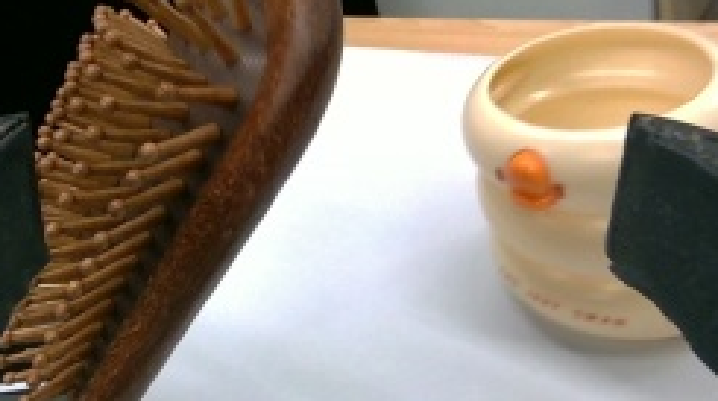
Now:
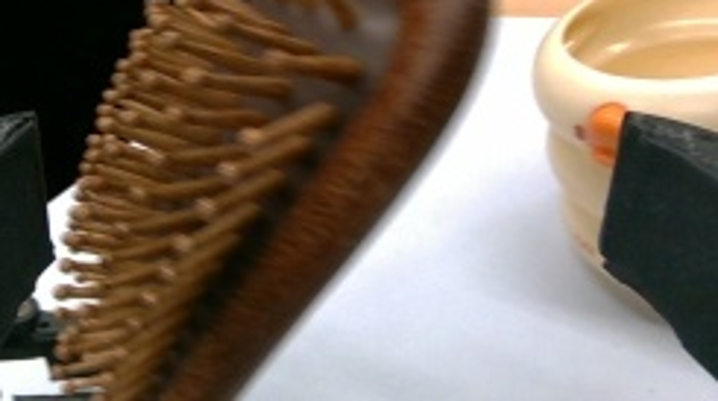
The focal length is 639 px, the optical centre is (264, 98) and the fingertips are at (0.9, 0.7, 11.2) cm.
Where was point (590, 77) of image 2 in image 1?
[510, 124]
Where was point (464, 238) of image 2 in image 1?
[404, 267]
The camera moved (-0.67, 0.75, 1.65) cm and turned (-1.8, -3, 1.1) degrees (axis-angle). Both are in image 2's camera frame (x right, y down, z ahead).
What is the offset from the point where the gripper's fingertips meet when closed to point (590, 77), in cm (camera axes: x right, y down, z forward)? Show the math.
Match in image 1: (510, 124)
Lens distortion: small
With the camera's turn undone = (510, 124) rotated by (1.8, 3, -1.1) degrees = (549, 99)
Shift in x = 549 - 590 = -41 px
Pixels from centre = 549 - 264 = 285 px
Depth = (focal length * move right - pixels from centre * move ahead) / shift = (639 * (-0.67) - 285 * 1.65) / (-41) = (-428.13 - 470.25) / (-41) = -898.38 / (-41) = 21.9 cm
Right of the camera = (x - centre x) * depth / focal length = (590 - 264) * 21.9 / 639 = 11.2 cm
Down from the camera = (y - centre y) * depth / focal length = (77 - 98) * 21.9 / 639 = -0.7 cm
Offset = (right, down, depth) - fingertips = (11.2, -0.7, 21.9) - (0.9, 0.7, 11.2) = (10.3, -1.4, 10.7) cm
Would closing now pinch that exact spot? no
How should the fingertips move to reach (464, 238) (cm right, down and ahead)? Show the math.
Match in image 1: (404, 267)
Lens distortion: small
With the camera's turn undone = (404, 267) rotated by (1.8, 3, -1.1) degrees = (441, 245)
Shift in x = 441 - 464 = -23 px
Pixels from centre = 441 - 264 = 177 px
Depth = (focal length * move right - pixels from centre * move ahead) / shift = (639 * (-0.67) - 177 * 1.65) / (-23) = (-428.13 - 292.05) / (-23) = -720.18 / (-23) = 31.3 cm
Right of the camera = (x - centre x) * depth / focal length = (464 - 264) * 31.3 / 639 = 9.8 cm
Down from the camera = (y - centre y) * depth / focal length = (238 - 98) * 31.3 / 639 = 6.9 cm
Offset = (right, down, depth) - fingertips = (9.8, 6.9, 31.3) - (0.9, 0.7, 11.2) = (8.9, 6.2, 20.1) cm
Would closing now pinch that exact spot? no
